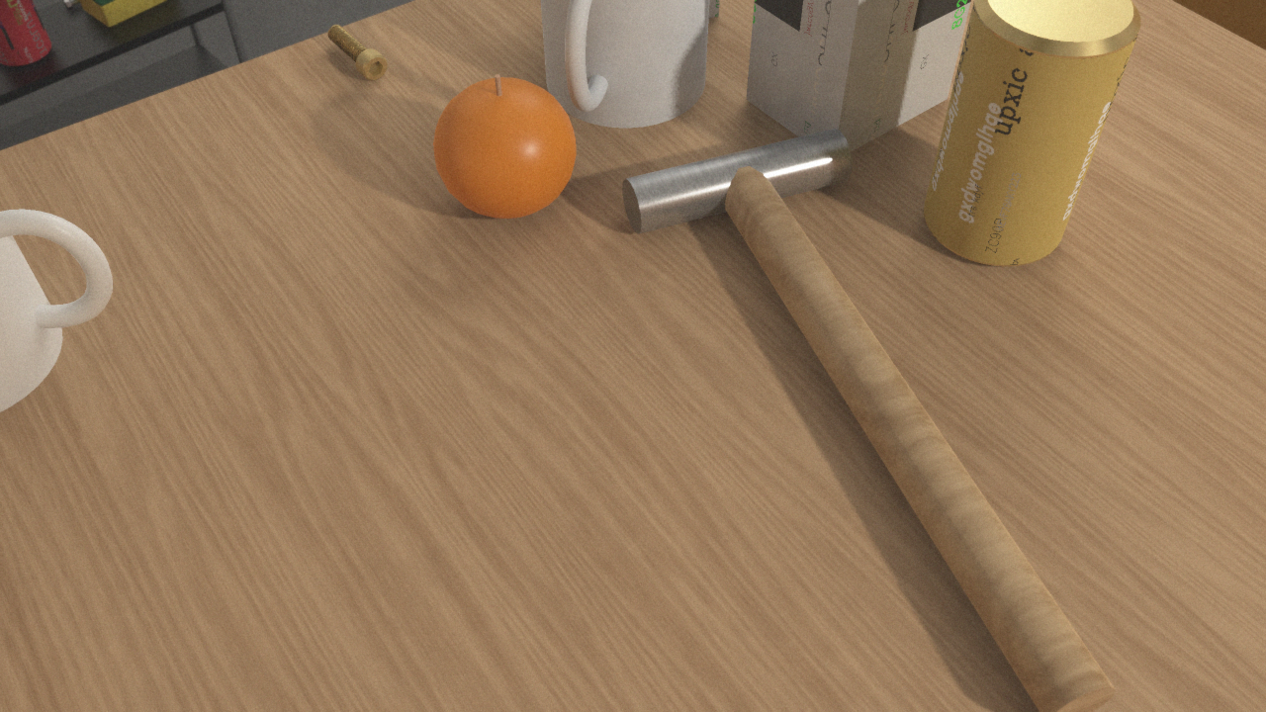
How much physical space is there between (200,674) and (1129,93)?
1.780 ft

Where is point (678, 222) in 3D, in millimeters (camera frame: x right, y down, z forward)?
(22, -64, 554)

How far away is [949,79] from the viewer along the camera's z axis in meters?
0.615

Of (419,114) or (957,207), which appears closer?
(957,207)

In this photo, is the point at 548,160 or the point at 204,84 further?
the point at 204,84

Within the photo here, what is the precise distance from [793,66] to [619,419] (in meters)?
0.216

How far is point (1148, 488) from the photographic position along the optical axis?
0.459m

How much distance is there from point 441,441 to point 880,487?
0.179 meters

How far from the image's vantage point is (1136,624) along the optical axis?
41.9cm

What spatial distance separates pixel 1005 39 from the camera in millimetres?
458

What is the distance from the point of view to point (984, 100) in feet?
1.582

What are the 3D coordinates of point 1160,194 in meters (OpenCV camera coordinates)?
(0.263, -0.081, 0.575)

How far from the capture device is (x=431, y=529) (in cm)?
44.7

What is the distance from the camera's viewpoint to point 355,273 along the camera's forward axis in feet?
1.773

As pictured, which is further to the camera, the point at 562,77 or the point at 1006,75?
the point at 562,77

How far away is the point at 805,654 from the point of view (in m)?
0.412

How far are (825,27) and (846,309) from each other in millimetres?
149
